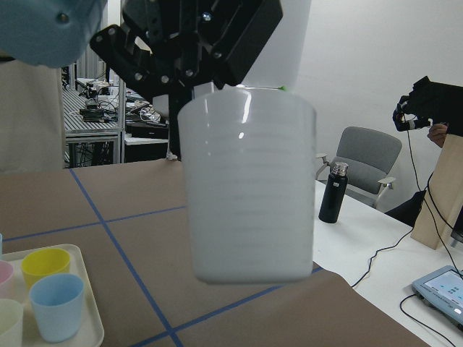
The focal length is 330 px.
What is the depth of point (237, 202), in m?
0.167
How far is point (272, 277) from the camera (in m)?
0.167
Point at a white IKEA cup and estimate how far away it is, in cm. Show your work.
Pixel: (248, 139)
Edge pixels: (247, 89), (247, 282)
Size in pixels = 282 − 89 = 193 px
Actual size ≈ 9.6 cm
Distance from the camera = focal length × actual size ÷ size in pixels = 330 × 9.6 ÷ 193 = 16.4 cm
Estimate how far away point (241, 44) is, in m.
0.207
